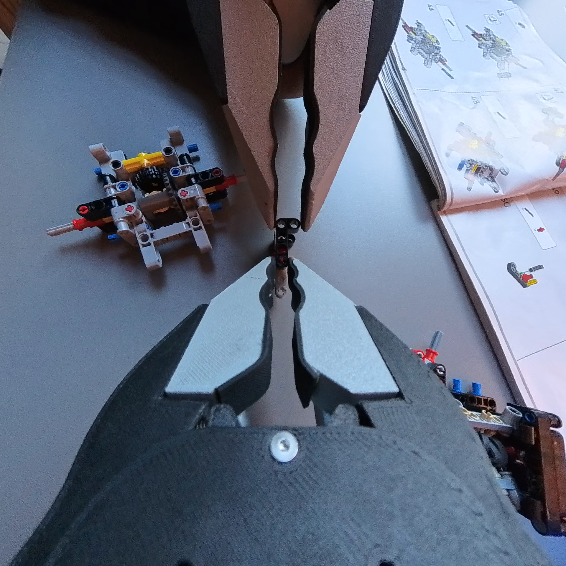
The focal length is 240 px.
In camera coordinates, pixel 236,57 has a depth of 10.4cm.
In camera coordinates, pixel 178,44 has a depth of 20.4cm.
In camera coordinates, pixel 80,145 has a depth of 17.2cm.
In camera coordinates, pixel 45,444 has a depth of 13.0cm.
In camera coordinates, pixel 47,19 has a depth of 19.0cm.
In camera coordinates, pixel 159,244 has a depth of 15.2cm.
